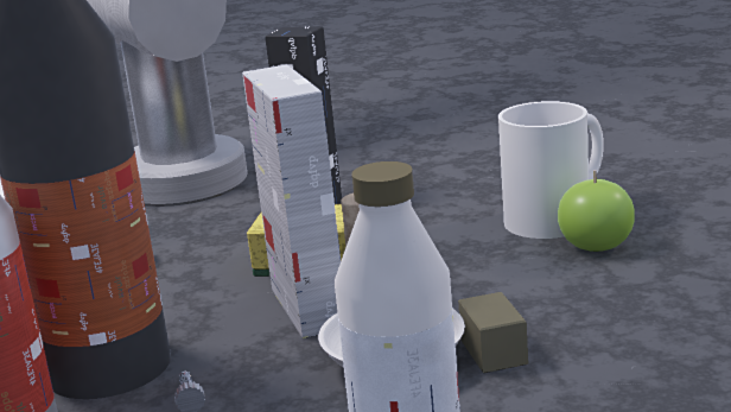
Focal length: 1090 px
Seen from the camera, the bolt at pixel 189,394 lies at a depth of 0.703 m.
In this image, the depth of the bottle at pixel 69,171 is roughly 0.682 m.
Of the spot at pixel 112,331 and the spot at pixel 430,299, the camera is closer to the spot at pixel 430,299.
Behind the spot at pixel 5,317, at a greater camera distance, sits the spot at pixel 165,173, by 0.406 m.
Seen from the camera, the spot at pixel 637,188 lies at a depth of 1.006 m.
